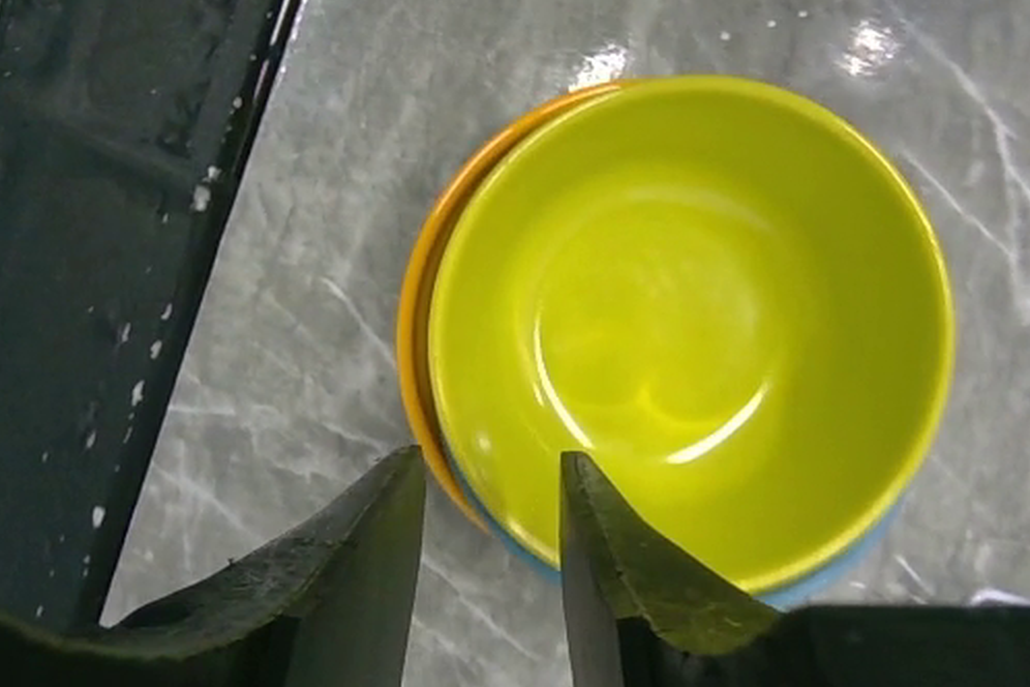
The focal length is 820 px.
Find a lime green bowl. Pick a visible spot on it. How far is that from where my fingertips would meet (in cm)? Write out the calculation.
Where the fingertips would meet: at (486, 469), depth ≈ 14.9 cm
Lime green bowl: at (691, 290), depth ≈ 21.2 cm
Ahead = object depth - fingertip depth = 21.2 - 14.9 = 6.3 cm
Right of the fingertips ≈ 5.1 cm
Down from the fingertips ≈ -3.9 cm
Straight-line distance = sqrt(ahead^2 + right^2 + down^2) = sqrt(6.3^2 + 5.1^2 + (-3.9)^2) = 9.0 cm
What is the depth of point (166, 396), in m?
0.232
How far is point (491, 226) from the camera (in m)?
0.179
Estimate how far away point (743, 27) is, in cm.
24.5
